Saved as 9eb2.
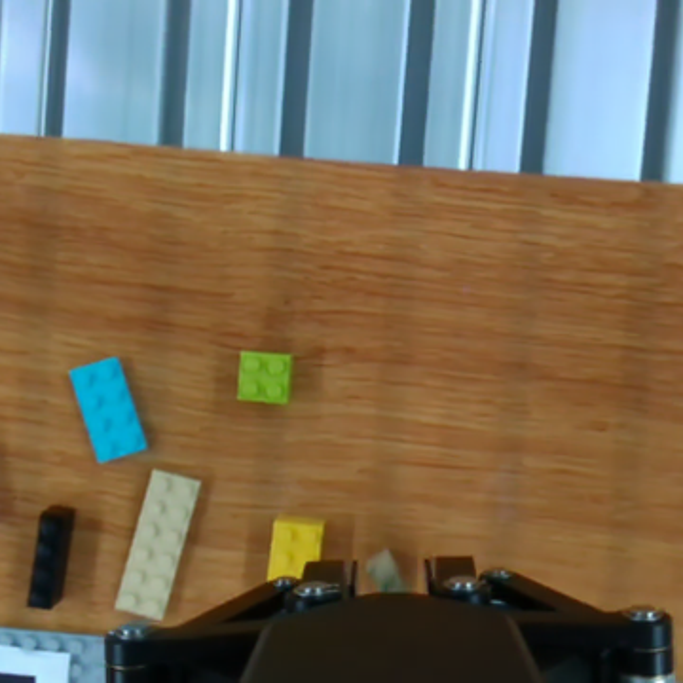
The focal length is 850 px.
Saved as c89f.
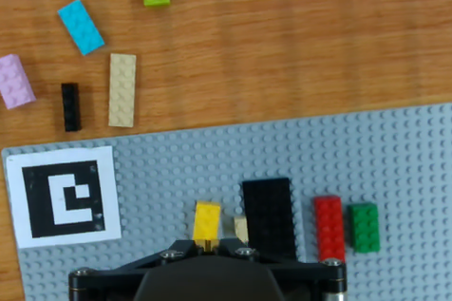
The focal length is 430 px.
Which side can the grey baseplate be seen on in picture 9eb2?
left
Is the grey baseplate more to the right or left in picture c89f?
right
